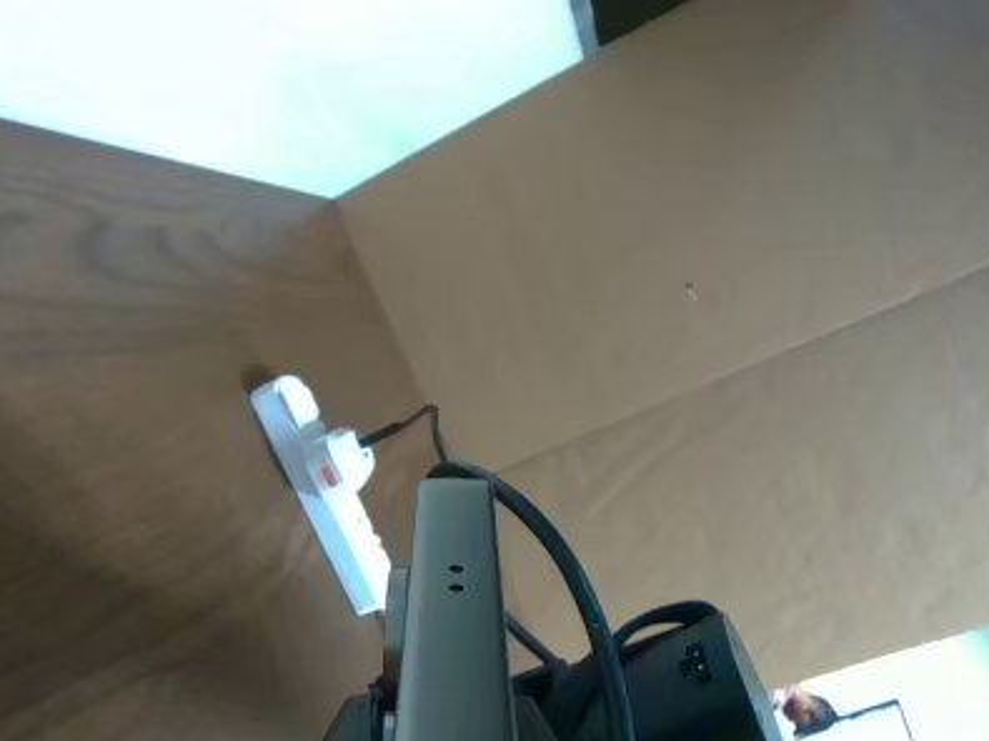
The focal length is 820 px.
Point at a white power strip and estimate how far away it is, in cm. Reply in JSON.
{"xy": [324, 459], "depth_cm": 65.1}
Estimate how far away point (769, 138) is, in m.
0.92
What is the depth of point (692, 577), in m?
1.04
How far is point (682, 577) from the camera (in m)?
1.05
